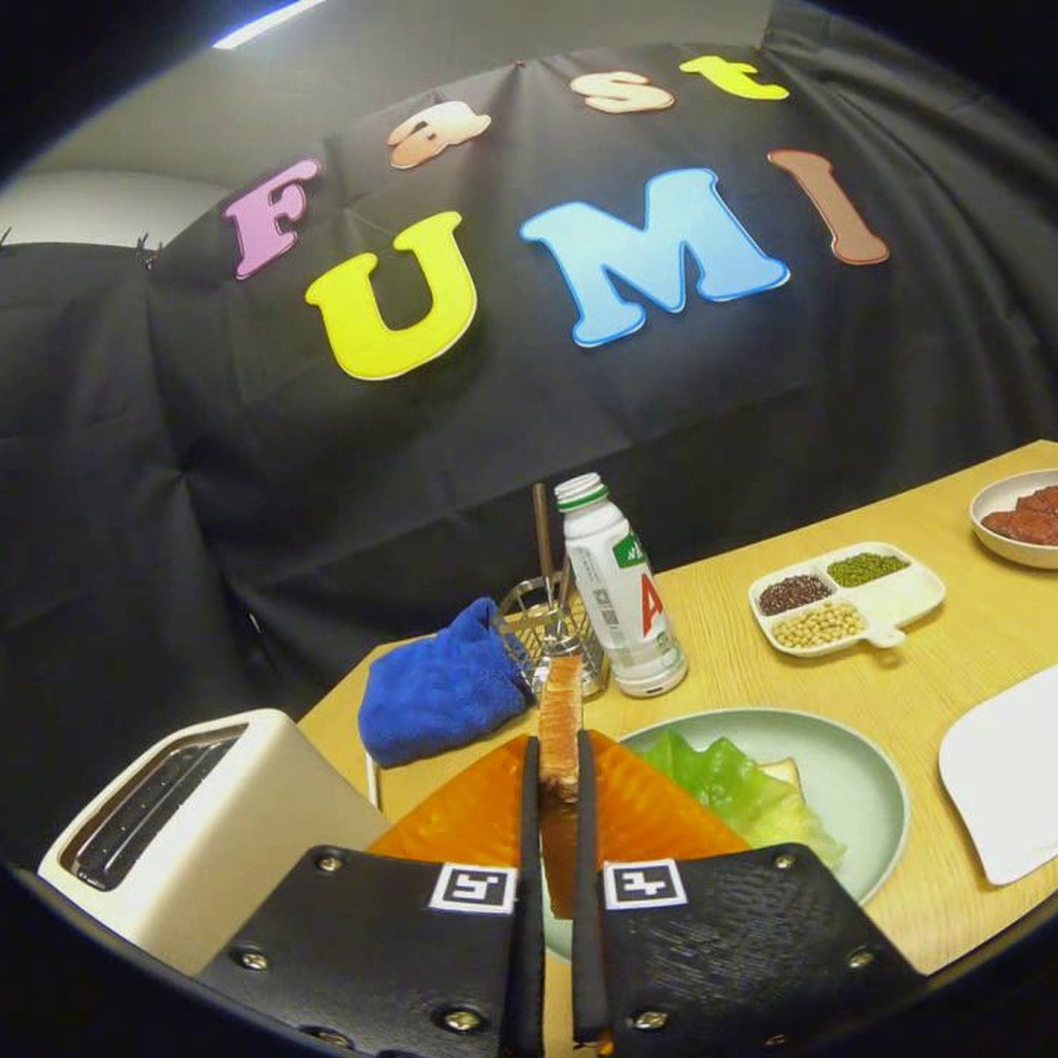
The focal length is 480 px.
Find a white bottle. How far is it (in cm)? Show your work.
Location: (620, 588)
Endpoints: (582, 599), (652, 572)
Span in pixels = sqrt((652 - 582)^2 + (599 - 572)^2) = 75 px
True span ≈ 5.9 cm
Depth = focal length * true span / span in pixels = 480 * 5.9 / 75 = 37.8 cm
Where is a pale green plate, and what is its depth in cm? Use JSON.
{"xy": [866, 786], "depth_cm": 17.2}
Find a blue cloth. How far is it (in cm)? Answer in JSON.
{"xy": [440, 691], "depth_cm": 40.1}
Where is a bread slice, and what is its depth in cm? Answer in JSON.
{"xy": [781, 770], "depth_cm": 20.6}
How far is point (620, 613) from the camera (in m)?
0.364
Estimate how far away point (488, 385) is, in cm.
68.7
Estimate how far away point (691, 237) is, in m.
0.558
